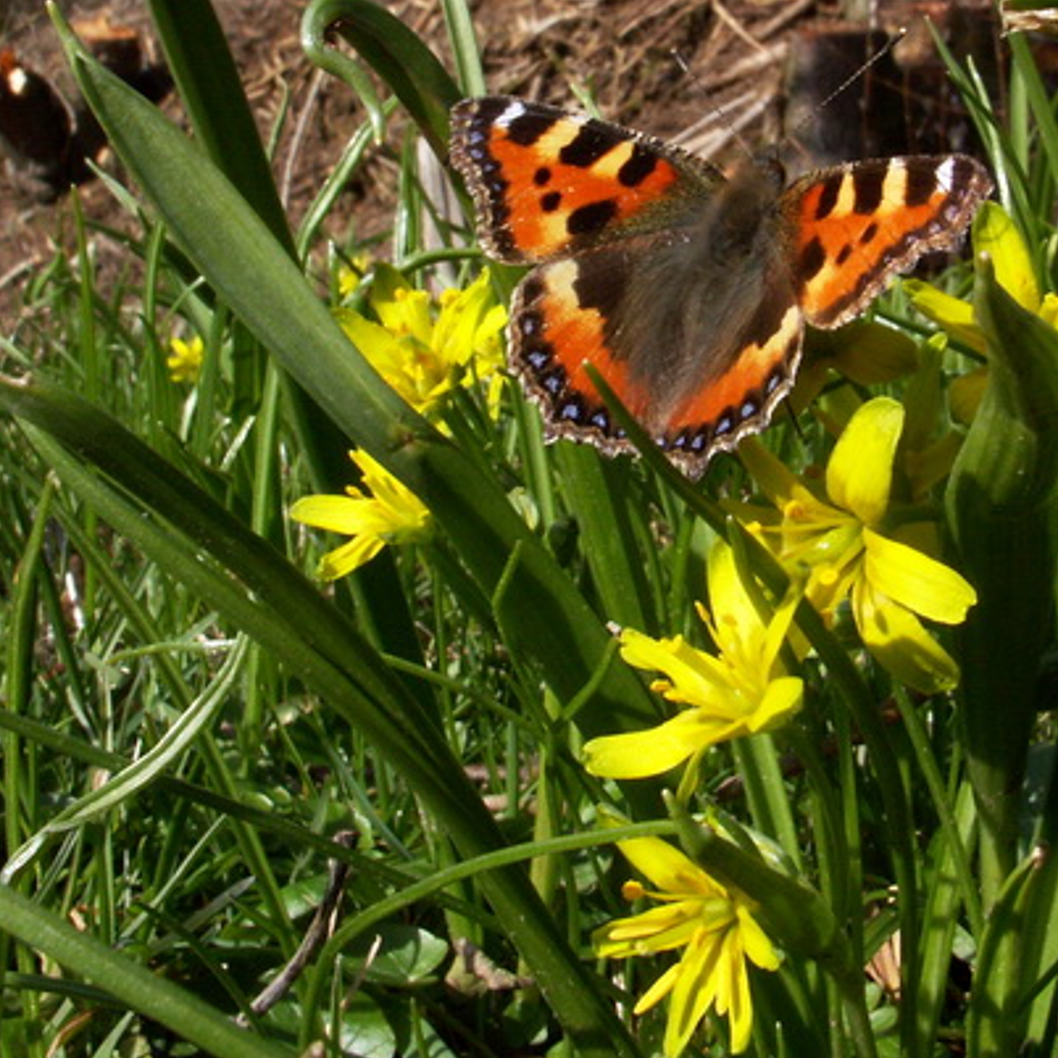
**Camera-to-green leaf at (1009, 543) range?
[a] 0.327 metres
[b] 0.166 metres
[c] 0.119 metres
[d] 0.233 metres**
b

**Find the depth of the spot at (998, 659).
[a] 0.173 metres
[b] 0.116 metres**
a

